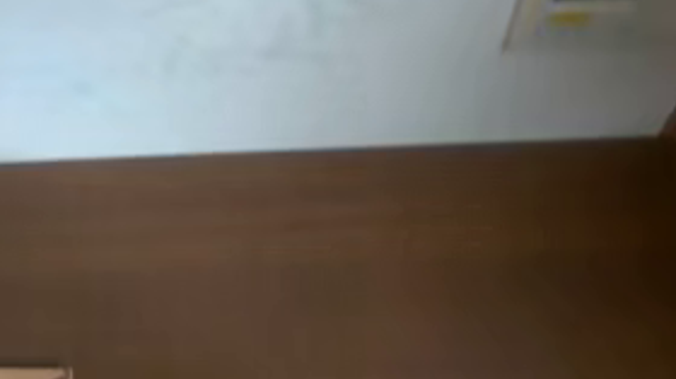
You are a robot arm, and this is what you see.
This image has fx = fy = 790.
Distance of the point at [527, 213] from the lens?
Answer:
85.1 cm.
Quick one: depth of the point at [515, 293]?
Answer:
77.8 cm, roughly.
Depth comparison between the point at [529, 162] and the point at [252, 269]: which is farther?
Answer:
The more distant is the point at [529, 162].
Check whether the point at [196, 109] lies at a greater depth than the point at [6, 346]. (yes/no)
Answer:
Yes.
how far is it the point at [527, 213] to the point at [382, 300]
Answer:
It's about 19.6 cm.
distance from camera to the point at [382, 300]?
Answer:
The point at [382, 300] sits about 75.3 cm away.
How far do you reckon the point at [6, 346] is from the point at [529, 162]?
Answer:
About 58.1 cm.
Can you measure the point at [515, 293] to the point at [196, 109]?
Answer:
Close to 36.2 cm.
